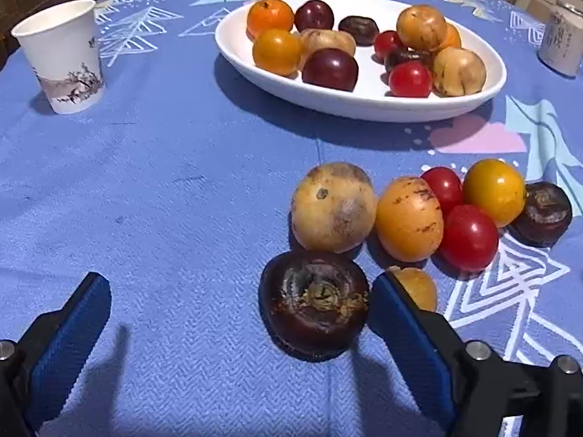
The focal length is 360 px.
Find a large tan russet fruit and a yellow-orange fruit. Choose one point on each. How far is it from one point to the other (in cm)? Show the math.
Large tan russet fruit: at (333, 206), depth ~ 14.8 cm
Yellow-orange fruit: at (493, 191), depth ~ 14.6 cm
Difference across the image ~ 8.7 cm
Depth difference = 14.8 - 14.6 = 0.2 cm
Straight-line distance = sqrt(difference across the image**2 + depth difference**2) = sqrt(8.7**2 + 0.2**2) = 8.7 cm
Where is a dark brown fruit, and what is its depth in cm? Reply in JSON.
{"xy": [541, 213], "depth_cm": 14.3}
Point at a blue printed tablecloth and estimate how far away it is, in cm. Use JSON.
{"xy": [158, 177], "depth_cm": 21.3}
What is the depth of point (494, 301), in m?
0.133
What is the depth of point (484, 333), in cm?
12.3
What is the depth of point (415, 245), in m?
0.139
